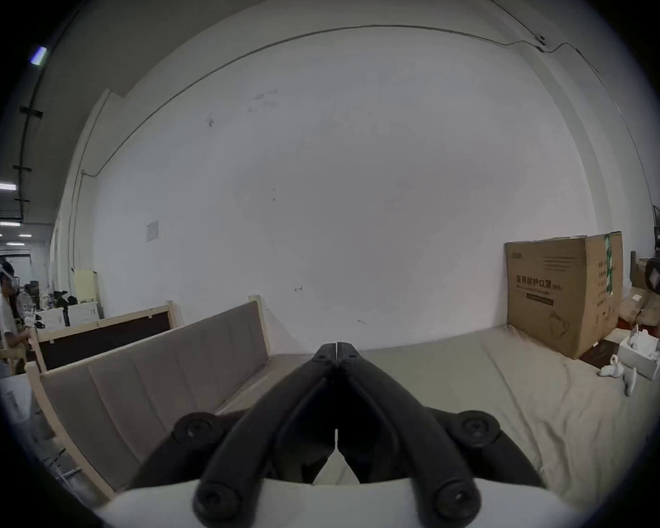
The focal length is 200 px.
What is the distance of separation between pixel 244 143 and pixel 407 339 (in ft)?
5.401

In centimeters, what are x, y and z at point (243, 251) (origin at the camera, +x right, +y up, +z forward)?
(-53.7, 7.9, 119.0)

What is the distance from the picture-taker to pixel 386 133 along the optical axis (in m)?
1.017

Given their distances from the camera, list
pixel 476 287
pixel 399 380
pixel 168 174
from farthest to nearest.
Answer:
pixel 168 174 > pixel 476 287 > pixel 399 380

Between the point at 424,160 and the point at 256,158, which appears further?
the point at 256,158

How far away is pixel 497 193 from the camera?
909mm

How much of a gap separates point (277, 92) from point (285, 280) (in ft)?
4.551

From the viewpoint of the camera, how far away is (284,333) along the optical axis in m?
1.163

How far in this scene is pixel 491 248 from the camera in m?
0.939

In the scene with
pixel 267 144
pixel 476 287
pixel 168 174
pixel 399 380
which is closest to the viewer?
pixel 399 380

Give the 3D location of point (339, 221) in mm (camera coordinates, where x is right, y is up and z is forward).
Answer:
(50, 233, 1087)

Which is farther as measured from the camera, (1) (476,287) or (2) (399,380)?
(1) (476,287)

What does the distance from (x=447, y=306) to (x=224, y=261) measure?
1.388m

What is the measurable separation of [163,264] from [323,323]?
140.1cm

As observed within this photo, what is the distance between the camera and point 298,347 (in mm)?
1151

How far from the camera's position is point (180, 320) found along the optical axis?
1.307 m

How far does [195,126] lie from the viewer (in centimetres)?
125.7

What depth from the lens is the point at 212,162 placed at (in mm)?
1224

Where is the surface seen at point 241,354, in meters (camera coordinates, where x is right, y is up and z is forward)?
(-0.432, -0.439, 0.869)

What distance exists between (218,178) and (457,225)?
1.570m

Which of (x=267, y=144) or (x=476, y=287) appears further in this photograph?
(x=267, y=144)

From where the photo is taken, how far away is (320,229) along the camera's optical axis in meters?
1.107

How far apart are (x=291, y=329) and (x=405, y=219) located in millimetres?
901
